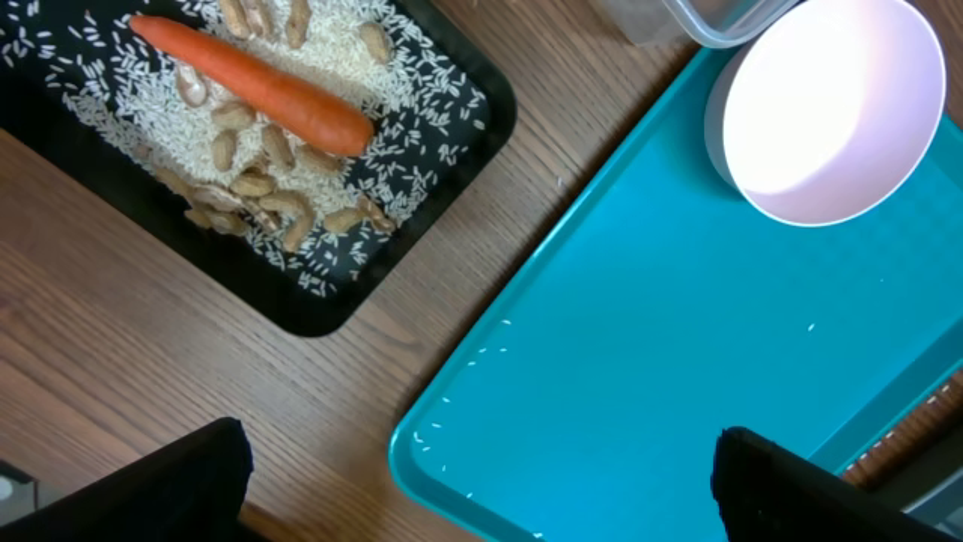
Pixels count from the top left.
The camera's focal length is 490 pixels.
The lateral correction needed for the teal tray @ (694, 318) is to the right.
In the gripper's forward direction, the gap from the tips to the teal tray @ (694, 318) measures 22.0 centimetres.
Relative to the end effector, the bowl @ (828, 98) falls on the right.
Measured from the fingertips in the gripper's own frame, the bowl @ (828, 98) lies 20.5 centimetres to the right, 3.8 centimetres up and 23.3 centimetres forward.
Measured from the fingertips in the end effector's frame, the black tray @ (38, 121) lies 24.0 centimetres to the left, 3.1 centimetres up and 19.9 centimetres forward.
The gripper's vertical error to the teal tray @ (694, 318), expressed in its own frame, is 10.6 centimetres down.
